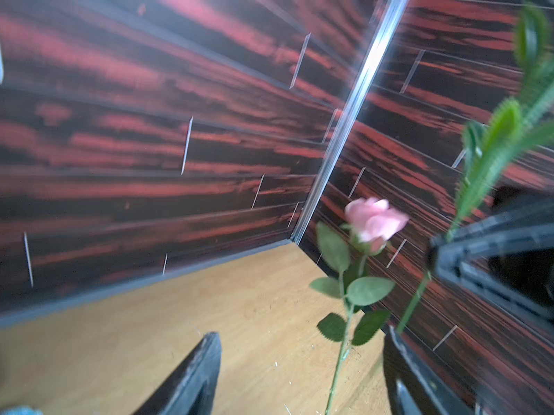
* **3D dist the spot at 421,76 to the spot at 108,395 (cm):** 94.9
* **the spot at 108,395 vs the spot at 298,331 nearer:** spot at 108,395
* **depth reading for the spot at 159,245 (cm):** 56.9
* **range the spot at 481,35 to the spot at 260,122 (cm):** 56.6
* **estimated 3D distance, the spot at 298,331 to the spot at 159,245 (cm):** 39.8
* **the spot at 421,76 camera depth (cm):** 62.2
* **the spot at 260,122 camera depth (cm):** 57.0
